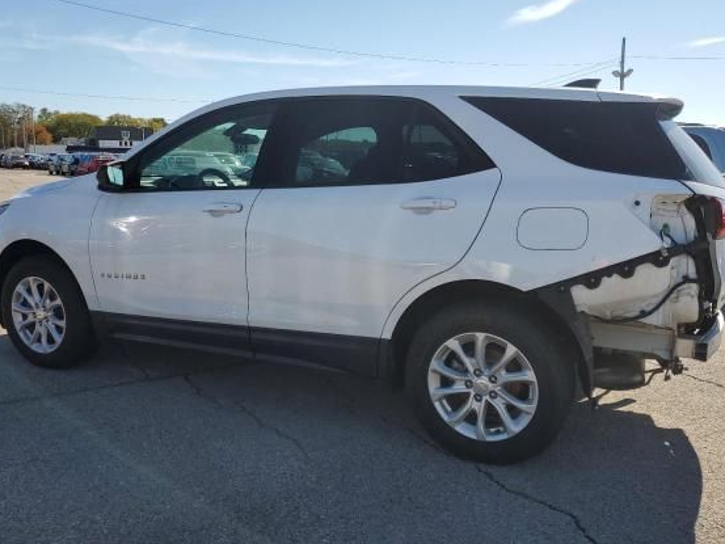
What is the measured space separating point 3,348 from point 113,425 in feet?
6.51

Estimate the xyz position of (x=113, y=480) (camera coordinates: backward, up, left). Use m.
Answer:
(-3.21, -0.98, 1.17)

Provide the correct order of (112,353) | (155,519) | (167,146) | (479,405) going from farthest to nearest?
(112,353), (167,146), (479,405), (155,519)

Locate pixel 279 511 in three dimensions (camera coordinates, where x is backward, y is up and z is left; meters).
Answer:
(-2.97, -1.05, 0.36)

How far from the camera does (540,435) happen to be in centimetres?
333

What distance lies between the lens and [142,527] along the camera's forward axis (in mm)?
2822

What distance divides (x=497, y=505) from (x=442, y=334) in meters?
0.85

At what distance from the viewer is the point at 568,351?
333 centimetres

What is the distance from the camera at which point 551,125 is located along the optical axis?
344cm

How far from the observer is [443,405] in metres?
3.52

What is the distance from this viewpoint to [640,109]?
3.38 metres

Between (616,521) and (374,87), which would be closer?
(616,521)

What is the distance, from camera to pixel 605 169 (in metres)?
3.24

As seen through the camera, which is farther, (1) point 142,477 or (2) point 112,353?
(2) point 112,353

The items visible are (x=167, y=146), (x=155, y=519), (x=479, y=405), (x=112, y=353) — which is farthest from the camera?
(x=112, y=353)

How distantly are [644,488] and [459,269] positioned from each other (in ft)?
4.46

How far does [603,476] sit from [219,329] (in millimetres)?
2256

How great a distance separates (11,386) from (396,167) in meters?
2.90

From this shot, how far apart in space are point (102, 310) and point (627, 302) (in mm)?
3218

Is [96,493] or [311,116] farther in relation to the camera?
[311,116]

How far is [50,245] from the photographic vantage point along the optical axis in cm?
458

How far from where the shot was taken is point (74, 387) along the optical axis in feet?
14.6

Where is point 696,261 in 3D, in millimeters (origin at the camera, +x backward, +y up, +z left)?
(-3191, 49, -1555)
